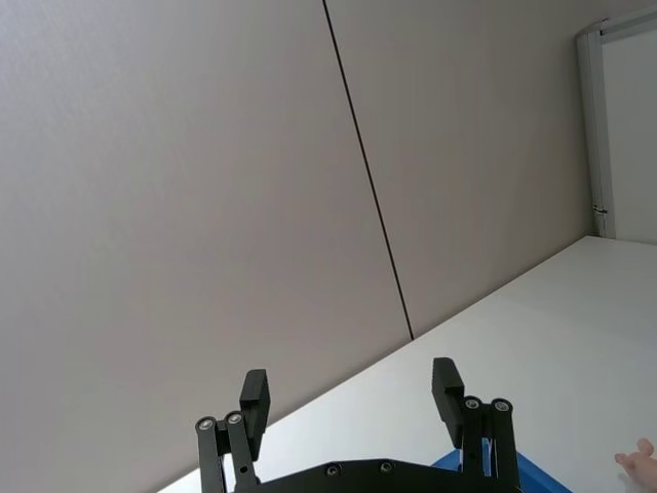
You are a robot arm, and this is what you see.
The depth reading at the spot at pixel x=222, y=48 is 43.8 centimeters.
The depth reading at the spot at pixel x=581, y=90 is 67.9 centimeters.
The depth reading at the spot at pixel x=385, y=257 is 57.3 centimeters.
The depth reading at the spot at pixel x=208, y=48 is 43.2 centimeters.
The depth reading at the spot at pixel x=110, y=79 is 39.6 centimeters.
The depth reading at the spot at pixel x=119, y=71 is 39.8 centimeters.
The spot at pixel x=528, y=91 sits 64.1 centimeters from the camera.
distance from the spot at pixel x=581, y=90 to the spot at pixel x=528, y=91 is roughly 11.8 centimeters
